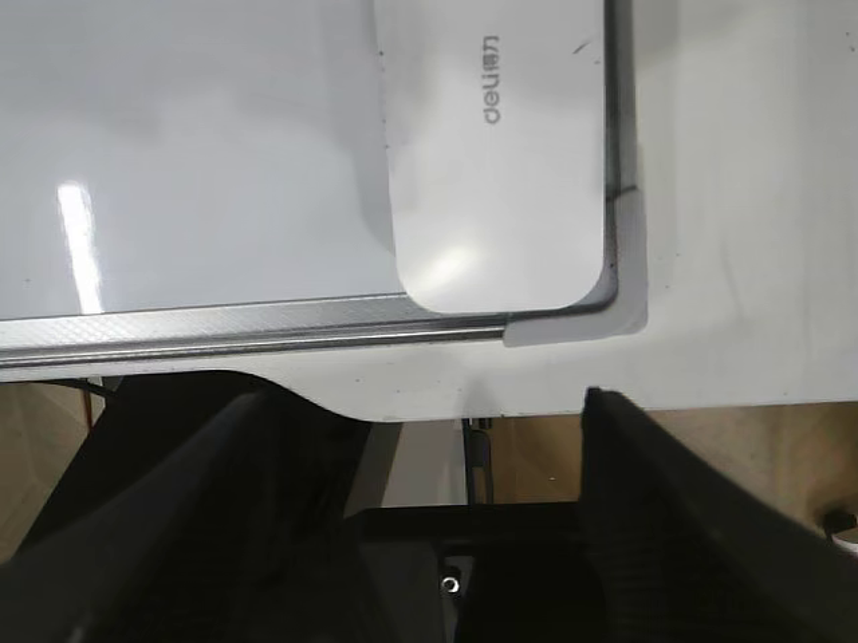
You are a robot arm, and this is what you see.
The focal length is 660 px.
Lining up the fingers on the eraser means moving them 2.1 cm right and 3.6 cm up.
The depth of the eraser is 18.2 cm.
